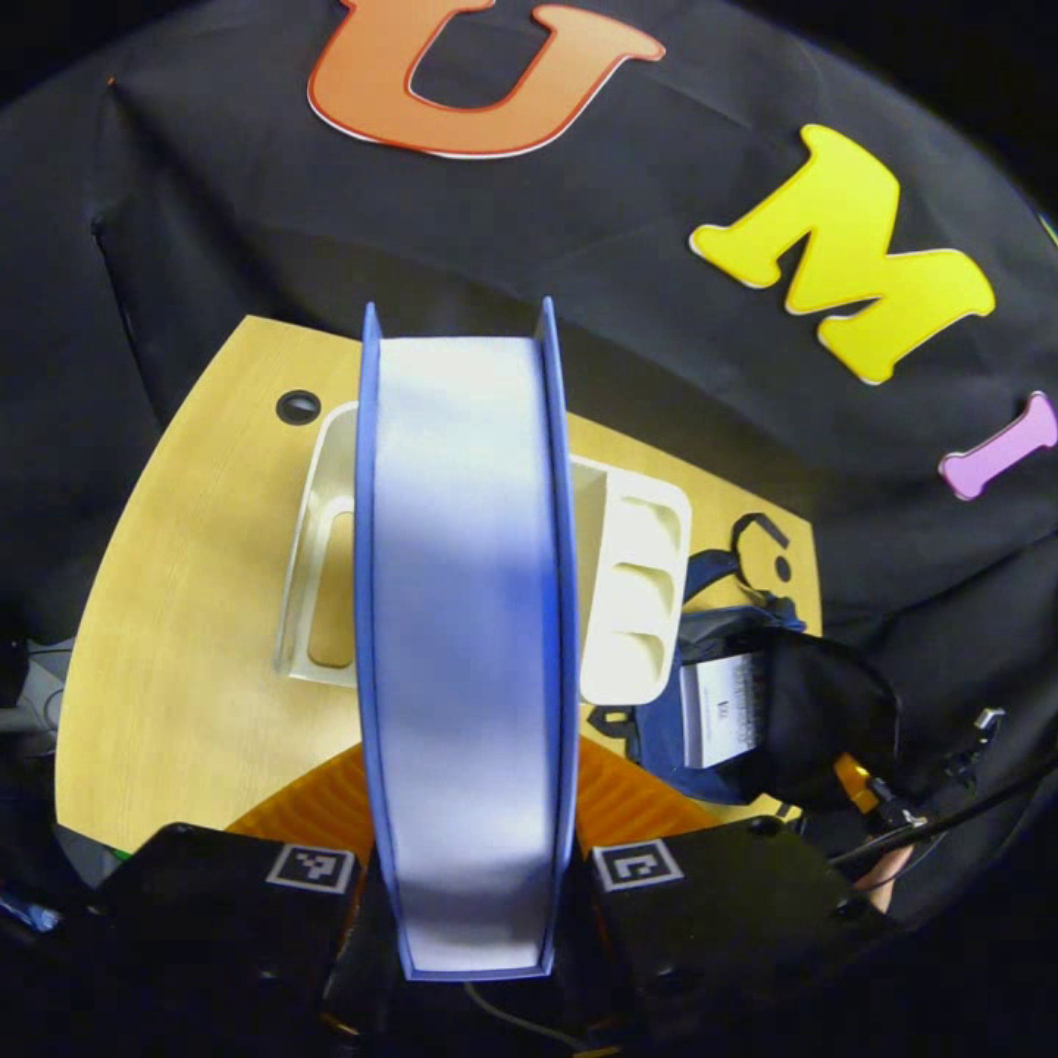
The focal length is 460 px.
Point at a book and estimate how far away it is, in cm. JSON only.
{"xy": [465, 647], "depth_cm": 9.0}
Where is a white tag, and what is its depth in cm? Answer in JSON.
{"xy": [723, 710], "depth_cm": 49.2}
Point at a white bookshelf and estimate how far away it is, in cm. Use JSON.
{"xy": [632, 579], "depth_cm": 39.5}
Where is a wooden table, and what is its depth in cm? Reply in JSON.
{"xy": [191, 647], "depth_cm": 39.3}
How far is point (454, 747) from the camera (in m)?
0.085
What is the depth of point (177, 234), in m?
0.389
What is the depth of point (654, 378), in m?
0.534
